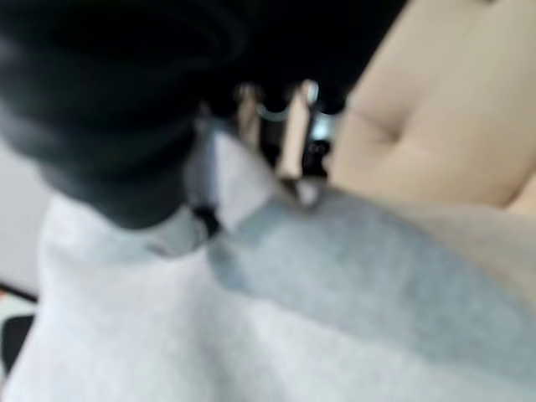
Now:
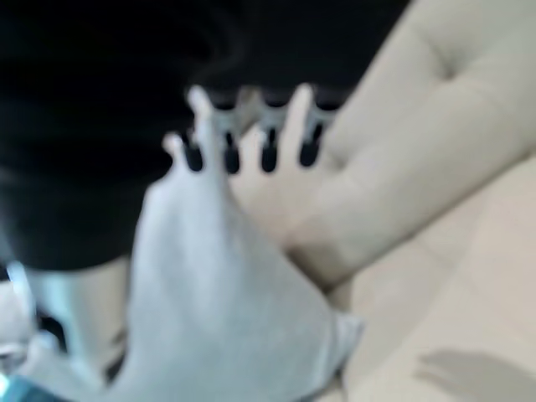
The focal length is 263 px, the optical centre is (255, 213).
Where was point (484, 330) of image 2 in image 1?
out of view
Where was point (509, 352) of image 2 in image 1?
out of view
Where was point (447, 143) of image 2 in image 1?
[524, 60]
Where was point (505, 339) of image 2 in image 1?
out of view
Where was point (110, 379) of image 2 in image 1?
on the gripper
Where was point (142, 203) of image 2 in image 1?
on the gripper
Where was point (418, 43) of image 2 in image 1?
out of view
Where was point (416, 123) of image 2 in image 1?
[475, 50]
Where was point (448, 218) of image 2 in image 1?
out of view
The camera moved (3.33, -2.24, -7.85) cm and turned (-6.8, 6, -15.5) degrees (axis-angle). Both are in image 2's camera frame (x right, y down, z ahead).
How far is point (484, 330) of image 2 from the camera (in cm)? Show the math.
In image 1: out of view, so can't triangulate
Depth by eye: about 27.6 cm
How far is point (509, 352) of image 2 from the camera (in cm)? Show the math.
In image 1: out of view, so can't triangulate
Depth by eye: about 25.0 cm
